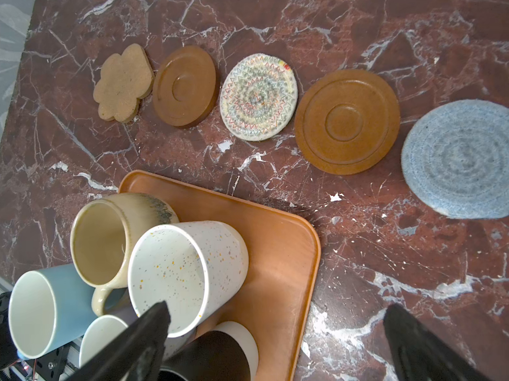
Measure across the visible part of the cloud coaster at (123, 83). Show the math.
Actual size ≈ 12.1 cm
Edge pixels: (112, 119), (137, 44)
Apparent size = √((137 - 112)² + (119 - 44)²) = 79 px
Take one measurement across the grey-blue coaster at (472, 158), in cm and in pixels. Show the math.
Actual size ≈ 10.5 cm
Edge pixels: (472, 99), (472, 219)
Apparent size = 219 - 99 = 120 px
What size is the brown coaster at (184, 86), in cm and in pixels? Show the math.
Actual size ≈ 11.2 cm
Edge pixels: (185, 46), (185, 127)
Apparent size = 127 - 46 = 81 px
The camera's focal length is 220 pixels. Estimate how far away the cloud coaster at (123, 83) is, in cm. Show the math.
Depth = focal length · actual size / apparent size = 220 · 12.1 / 79 = 33.7 cm
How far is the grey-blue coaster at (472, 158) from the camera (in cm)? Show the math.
Depth = focal length · actual size / apparent size = 220 · 10.5 / 120 = 19.2 cm
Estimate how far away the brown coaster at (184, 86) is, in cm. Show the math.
Depth = focal length · actual size / apparent size = 220 · 11.2 / 81 = 30.4 cm
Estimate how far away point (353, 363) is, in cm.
22.8
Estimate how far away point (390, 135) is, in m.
0.222
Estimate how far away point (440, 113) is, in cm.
21.4
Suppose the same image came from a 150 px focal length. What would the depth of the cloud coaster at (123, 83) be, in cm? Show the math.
Depth = focal length · actual size / apparent size = 150 · 12.1 / 79 = 23.0 cm
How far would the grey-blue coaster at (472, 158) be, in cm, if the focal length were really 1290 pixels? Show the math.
Depth = focal length · actual size / apparent size = 1290 · 10.5 / 120 = 112.9 cm
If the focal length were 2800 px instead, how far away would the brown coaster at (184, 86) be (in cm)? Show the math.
Depth = focal length · actual size / apparent size = 2800 · 11.2 / 81 = 387.2 cm
